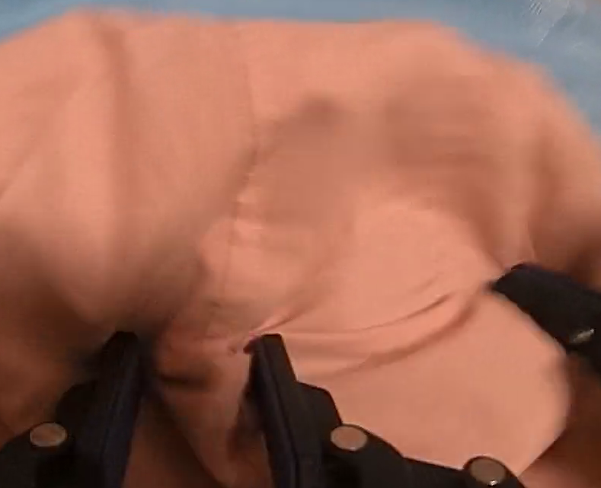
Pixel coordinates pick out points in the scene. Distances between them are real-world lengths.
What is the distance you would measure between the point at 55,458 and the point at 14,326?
0.04 meters

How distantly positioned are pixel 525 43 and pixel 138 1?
248 mm

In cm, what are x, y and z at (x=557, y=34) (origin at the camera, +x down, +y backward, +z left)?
(-16.2, -31.4, -21.7)

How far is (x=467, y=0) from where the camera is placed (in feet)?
0.81

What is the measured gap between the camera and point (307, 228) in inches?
4.54

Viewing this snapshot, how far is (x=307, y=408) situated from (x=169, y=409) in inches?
1.26

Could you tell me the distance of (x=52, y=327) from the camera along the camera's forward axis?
86 millimetres

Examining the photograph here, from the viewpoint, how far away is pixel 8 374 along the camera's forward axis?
81 mm

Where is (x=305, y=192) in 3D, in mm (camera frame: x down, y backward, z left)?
(-13, -117, -1)

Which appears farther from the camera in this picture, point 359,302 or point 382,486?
point 359,302

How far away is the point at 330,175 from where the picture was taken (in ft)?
0.40

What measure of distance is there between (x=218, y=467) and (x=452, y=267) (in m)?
0.09

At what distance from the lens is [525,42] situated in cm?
27.1

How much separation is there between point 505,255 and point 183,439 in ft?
0.37

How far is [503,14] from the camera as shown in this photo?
0.27 metres

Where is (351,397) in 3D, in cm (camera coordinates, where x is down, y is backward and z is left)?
(3.6, -10.9, -1.3)

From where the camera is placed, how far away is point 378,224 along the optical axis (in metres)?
0.13

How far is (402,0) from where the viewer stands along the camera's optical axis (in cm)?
21.8

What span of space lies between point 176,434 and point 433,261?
82mm
